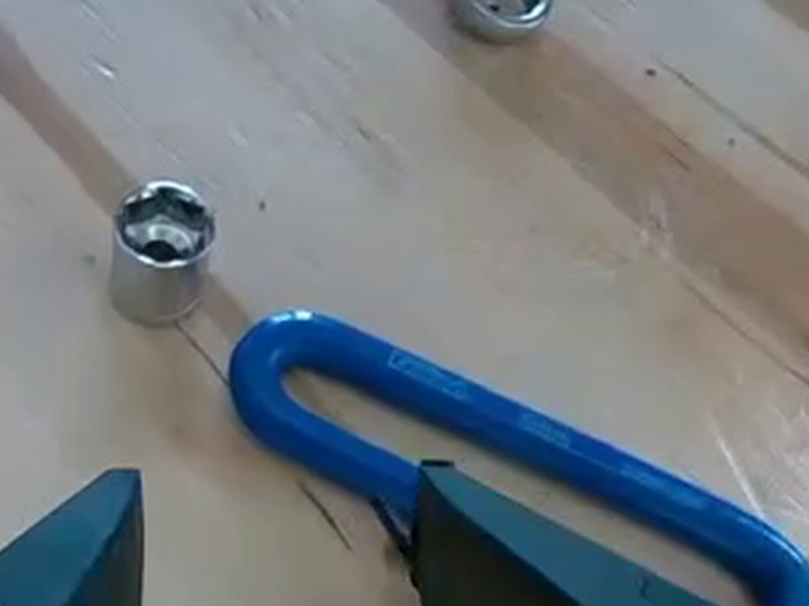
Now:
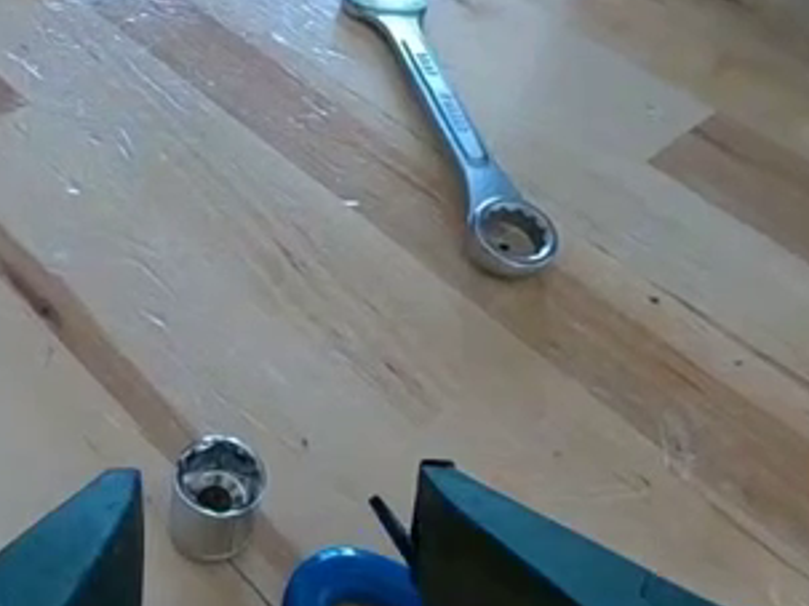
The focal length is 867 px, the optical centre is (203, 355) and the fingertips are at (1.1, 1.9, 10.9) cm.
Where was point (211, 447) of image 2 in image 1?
[156, 195]
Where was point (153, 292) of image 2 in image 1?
[102, 39]
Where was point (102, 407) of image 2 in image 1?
[40, 161]
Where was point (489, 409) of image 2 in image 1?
[465, 179]
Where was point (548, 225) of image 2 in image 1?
out of view
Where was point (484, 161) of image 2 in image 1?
out of view
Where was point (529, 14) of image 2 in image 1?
out of view
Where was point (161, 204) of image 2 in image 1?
out of view
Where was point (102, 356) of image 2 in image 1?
[42, 105]
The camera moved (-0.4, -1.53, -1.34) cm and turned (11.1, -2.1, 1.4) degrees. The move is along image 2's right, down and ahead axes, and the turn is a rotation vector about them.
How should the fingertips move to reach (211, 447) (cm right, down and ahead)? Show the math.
Same point in image 1: (156, 195)
Lens distortion: small
Without the rotation = (156, 195) rotated by (-11.1, 2.1, -1.4) degrees = (187, 366)
Disparity in y = 366 - 447 = -81 px
Pixels from centre = 366 - 355 = 11 px
Depth = (focal length * move down - pixels from centre * move ahead) / disparity = (867 * (-1.53) - 11 * (-1.34)) / (-81) = (-1326.51 - (-14.74)) / (-81) = -1311.77 / (-81) = 16.2 cm
Right of the camera = (x - centre x) * depth / focal length = (211 - 203) * 16.2 / 867 = 0.1 cm
Down from the camera = (y - centre y) * depth / focal length = (447 - 355) * 16.2 / 867 = 1.7 cm
Offset = (right, down, depth) - fingertips = (0.1, 1.7, 16.2) - (1.1, 1.9, 10.9) = (-1.0, -0.2, 5.3) cm
Is that point where the fingertips would close? no
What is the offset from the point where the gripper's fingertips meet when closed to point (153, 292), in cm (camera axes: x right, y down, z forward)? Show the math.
Same point in image 1: (102, 39)
Lens distortion: small
Without the rotation = (102, 39) rotated by (-11.1, 2.1, -1.4) degrees = (133, 222)
Disparity in y = 222 - 292 = -70 px
Pixels from centre = 222 - 355 = -133 px
Depth = (focal length * move down - pixels from centre * move ahead) / disparity = (867 * (-1.53) - (-133) * (-1.34)) / (-70) = (-1326.51 - 178.22) / (-70) = -1504.73 / (-70) = 21.5 cm
Right of the camera = (x - centre x) * depth / focal length = (153 - 203) * 21.5 / 867 = -1.2 cm
Down from the camera = (y - centre y) * depth / focal length = (292 - 355) * 21.5 / 867 = -1.6 cm
Offset = (right, down, depth) - fingertips = (-1.2, -1.6, 21.5) - (1.1, 1.9, 10.9) = (-2.3, -3.5, 10.6) cm
Is that point where the fingertips would close? no
